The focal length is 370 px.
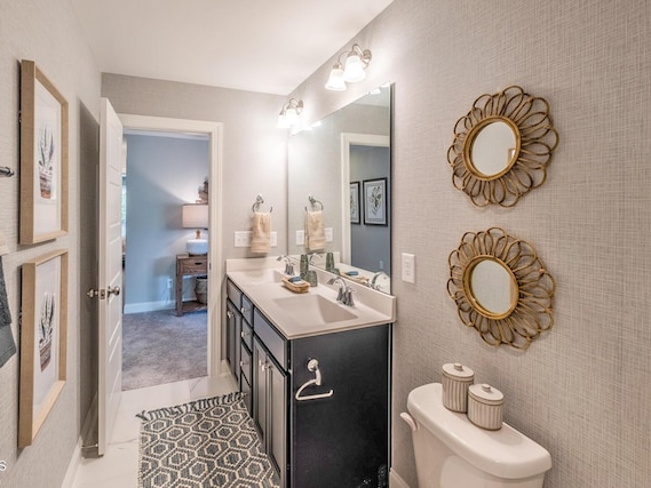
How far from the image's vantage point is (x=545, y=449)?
3.33ft

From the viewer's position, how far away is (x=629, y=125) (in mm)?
845

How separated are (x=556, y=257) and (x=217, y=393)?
249cm

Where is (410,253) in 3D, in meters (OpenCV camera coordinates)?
(0.37, 0.04, 1.62)

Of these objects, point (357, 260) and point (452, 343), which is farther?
point (357, 260)

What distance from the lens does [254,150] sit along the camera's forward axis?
303cm

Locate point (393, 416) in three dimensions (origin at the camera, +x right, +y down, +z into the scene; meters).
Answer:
(0.32, 0.81, 1.74)

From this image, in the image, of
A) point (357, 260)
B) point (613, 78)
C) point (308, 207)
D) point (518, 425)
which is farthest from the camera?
point (308, 207)

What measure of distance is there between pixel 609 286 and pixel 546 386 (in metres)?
0.35

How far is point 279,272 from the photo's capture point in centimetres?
296

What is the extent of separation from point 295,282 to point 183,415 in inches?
45.7

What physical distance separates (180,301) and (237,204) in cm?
232

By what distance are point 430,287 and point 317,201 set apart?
1.28 metres

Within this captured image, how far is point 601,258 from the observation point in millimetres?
908

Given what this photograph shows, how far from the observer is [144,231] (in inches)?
194

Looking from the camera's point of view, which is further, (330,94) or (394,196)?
(330,94)

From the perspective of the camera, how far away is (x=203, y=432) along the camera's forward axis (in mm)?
2264

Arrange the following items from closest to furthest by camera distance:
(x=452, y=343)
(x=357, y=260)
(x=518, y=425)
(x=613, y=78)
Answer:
(x=613, y=78) < (x=518, y=425) < (x=452, y=343) < (x=357, y=260)

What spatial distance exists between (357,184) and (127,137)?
4054 mm

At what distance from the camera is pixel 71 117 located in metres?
1.77

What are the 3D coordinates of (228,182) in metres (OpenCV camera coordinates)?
(-0.77, -0.49, 2.96)

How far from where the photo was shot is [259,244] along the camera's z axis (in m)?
2.97

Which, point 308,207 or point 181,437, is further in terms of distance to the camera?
point 308,207
